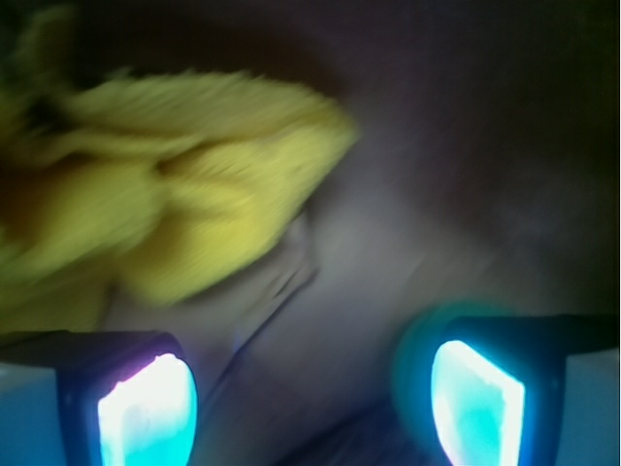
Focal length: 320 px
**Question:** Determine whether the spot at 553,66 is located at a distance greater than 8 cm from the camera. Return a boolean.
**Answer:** true

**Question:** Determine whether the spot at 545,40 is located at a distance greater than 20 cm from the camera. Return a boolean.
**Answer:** false

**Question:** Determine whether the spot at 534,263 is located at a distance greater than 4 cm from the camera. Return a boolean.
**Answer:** true

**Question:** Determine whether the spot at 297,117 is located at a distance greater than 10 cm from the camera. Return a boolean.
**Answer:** false

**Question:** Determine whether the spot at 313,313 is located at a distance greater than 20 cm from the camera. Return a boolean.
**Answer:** false

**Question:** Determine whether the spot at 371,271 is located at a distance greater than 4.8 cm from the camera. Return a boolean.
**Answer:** true

